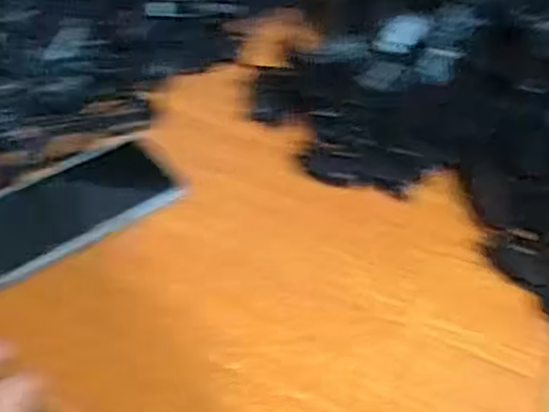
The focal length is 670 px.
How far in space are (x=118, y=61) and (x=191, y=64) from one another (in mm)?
70

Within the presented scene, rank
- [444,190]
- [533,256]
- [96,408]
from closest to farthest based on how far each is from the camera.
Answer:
[96,408] → [533,256] → [444,190]

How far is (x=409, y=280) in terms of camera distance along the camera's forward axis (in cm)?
48.4

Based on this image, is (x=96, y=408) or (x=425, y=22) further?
(x=425, y=22)

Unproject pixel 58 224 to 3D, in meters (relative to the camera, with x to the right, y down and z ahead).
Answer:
(-0.158, 0.014, 0.488)

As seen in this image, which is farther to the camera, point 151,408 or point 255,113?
point 255,113

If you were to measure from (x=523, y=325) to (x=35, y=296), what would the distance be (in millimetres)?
330

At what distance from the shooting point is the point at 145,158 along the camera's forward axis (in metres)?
0.535

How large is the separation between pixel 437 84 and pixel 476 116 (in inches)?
1.68

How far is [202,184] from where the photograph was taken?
51.5cm

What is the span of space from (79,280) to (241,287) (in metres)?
0.113

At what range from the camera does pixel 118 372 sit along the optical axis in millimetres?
427

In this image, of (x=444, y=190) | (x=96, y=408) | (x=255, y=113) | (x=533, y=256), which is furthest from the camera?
(x=255, y=113)

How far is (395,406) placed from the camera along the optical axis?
42.4 centimetres

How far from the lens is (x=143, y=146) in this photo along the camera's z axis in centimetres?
54.0

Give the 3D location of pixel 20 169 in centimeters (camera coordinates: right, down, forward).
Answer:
(-19.9, -2.8, 51.7)

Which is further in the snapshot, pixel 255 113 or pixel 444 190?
pixel 255 113

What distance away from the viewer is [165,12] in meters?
0.637

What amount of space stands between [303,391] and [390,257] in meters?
0.125

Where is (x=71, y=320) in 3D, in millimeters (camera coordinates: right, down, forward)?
(-134, 76, 443)

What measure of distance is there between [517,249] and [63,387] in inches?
13.00

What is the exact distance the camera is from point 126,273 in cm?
47.3

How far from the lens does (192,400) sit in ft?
1.380
